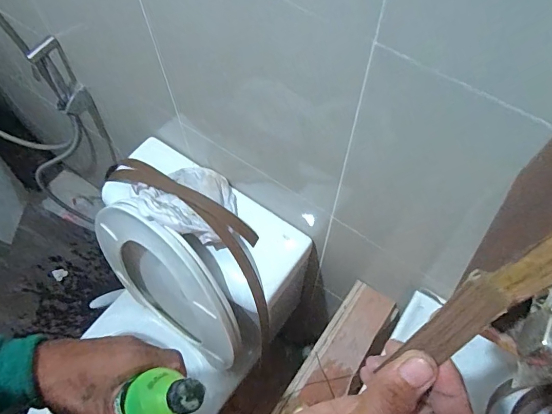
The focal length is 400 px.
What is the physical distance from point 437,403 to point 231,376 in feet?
2.467

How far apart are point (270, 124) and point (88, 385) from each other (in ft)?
1.674

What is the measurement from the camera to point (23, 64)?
117.8 centimetres

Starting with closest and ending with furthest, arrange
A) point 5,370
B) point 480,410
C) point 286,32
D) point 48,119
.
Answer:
point 5,370, point 480,410, point 286,32, point 48,119

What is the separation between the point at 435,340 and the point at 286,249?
0.456 metres

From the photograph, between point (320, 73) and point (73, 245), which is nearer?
point (320, 73)

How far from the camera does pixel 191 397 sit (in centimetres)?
35.8

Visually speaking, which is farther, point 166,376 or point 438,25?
point 438,25

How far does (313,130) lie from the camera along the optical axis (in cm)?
72.8

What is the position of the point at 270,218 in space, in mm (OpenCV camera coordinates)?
(-9, 21, 701)

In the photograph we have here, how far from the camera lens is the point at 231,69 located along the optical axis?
69.8 cm

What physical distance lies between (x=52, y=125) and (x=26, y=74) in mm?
202

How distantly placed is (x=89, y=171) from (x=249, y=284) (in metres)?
1.094

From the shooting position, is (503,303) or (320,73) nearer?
(503,303)

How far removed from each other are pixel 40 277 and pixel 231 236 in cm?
74.7

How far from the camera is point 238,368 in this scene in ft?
2.952

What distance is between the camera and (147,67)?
0.930 metres

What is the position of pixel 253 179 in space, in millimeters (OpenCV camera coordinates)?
(-42, -51, 753)

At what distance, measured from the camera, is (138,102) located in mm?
965

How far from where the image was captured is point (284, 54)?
0.668m

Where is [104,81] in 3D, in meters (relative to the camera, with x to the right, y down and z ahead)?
(-0.386, -0.284, 0.925)

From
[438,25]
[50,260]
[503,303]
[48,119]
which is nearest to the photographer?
[503,303]

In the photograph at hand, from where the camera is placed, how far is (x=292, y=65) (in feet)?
2.237
